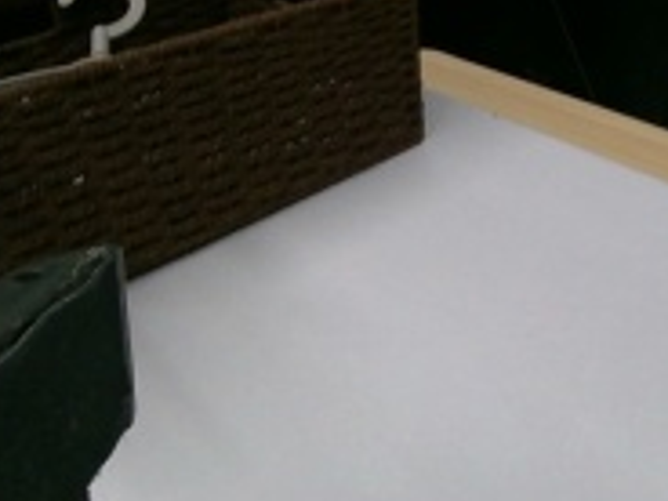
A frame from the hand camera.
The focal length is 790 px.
Q1. How far is the point at (579, 143) from where the picture was taken? Tell me briefly.
A1. Somewhere near 57.5 centimeters.

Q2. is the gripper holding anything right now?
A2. nothing visible

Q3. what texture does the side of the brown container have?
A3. woven, wicker-like

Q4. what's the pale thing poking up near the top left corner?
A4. It's a white curved hook, like the top of a hanger.

